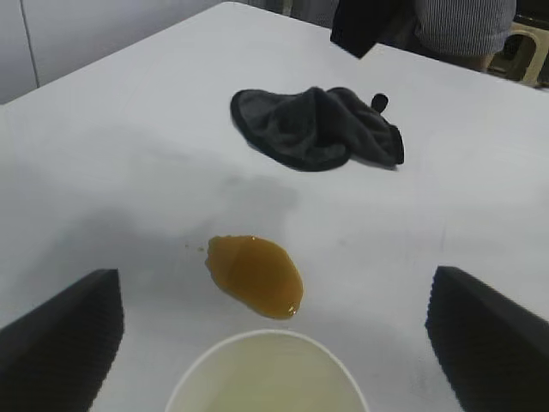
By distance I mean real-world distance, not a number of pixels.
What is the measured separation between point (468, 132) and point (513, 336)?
42.1cm

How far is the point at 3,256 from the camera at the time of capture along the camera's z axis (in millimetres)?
258

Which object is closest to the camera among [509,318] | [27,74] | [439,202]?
[509,318]

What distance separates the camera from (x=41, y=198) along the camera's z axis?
11.74 inches

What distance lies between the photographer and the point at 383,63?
1.891 feet

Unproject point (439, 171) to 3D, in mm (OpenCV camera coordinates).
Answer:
(145, -20, 404)

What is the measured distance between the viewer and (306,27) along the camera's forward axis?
63.3 centimetres

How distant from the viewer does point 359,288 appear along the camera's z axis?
28.6cm

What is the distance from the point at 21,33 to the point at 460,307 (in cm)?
45.2

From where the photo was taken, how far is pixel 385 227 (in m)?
0.335

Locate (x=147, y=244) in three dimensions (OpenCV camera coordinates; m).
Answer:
(-0.085, 0.032, 0.284)

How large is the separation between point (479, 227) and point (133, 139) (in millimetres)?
288

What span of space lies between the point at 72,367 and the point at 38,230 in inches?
8.24

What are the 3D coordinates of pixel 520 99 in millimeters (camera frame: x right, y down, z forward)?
(299, -118, 556)

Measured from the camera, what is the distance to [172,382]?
21.9 centimetres

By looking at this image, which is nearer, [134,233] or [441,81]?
[134,233]

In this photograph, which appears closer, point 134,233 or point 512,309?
point 512,309

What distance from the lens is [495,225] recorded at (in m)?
0.357

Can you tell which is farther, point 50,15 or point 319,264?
point 50,15

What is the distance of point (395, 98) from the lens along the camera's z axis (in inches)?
19.70

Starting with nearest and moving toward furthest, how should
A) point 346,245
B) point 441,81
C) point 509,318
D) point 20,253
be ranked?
1. point 509,318
2. point 20,253
3. point 346,245
4. point 441,81

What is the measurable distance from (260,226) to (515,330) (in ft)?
0.774

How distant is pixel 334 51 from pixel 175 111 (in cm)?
26.3
